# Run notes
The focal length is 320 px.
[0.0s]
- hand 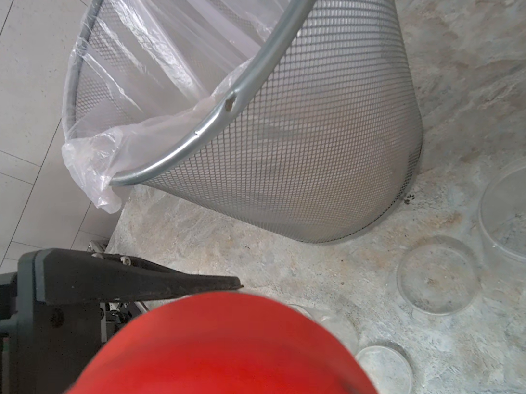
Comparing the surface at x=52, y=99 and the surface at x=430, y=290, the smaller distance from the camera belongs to the surface at x=430, y=290.
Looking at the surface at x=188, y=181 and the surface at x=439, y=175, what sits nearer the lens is the surface at x=188, y=181.
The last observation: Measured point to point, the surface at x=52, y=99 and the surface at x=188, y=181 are 0.568 m apart.
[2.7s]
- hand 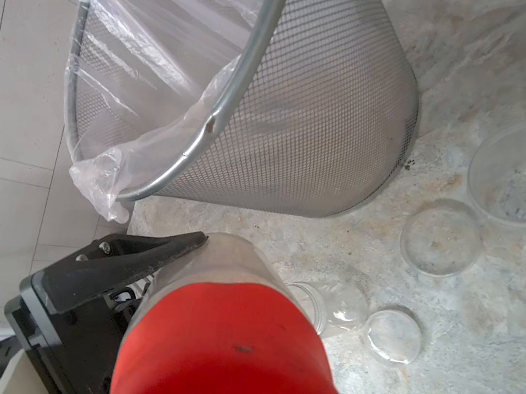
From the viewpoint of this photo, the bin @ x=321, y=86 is 0.222 m away.
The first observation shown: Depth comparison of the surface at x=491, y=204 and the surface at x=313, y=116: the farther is the surface at x=491, y=204.
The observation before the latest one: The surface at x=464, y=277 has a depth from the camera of 0.332 m.
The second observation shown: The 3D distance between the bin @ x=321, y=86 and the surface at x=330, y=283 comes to 0.262 m.
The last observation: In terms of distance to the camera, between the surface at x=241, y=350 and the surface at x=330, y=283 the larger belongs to the surface at x=330, y=283.
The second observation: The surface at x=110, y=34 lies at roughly 0.319 m from the camera.
